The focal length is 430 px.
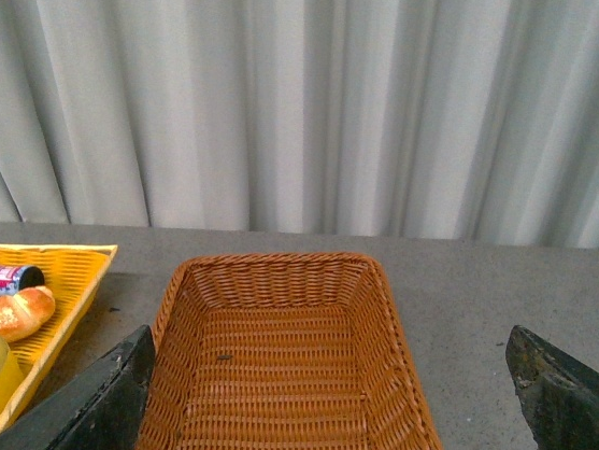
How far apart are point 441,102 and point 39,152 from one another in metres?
0.619

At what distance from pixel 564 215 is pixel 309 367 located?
1.710 feet

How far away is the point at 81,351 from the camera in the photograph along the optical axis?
1.526ft

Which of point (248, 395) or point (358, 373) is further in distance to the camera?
point (358, 373)

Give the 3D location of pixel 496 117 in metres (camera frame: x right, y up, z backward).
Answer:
(0.288, 0.157, -0.639)

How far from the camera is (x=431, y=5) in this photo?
0.579 meters

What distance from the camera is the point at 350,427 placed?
376mm

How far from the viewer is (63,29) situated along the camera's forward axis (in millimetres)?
547

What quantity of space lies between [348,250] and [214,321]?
26.3cm

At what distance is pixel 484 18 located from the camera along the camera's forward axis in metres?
0.560

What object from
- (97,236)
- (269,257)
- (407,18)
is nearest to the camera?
(269,257)

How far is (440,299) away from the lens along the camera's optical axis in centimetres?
56.2

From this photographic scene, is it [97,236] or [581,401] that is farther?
[97,236]

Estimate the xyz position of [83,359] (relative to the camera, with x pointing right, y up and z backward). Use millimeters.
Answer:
(-237, -147, -455)

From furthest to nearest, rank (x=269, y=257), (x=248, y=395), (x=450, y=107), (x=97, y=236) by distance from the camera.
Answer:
(x=97, y=236) > (x=450, y=107) > (x=269, y=257) > (x=248, y=395)

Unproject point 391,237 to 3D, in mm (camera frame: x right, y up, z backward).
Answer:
(155, -21, -726)

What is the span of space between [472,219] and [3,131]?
0.747m

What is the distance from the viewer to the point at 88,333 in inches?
19.35

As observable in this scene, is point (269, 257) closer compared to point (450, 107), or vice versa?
point (269, 257)

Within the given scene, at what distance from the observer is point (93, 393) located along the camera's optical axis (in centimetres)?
7.2

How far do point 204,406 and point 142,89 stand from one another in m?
0.452

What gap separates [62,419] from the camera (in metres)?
0.066

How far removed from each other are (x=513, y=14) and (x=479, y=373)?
44.7 centimetres
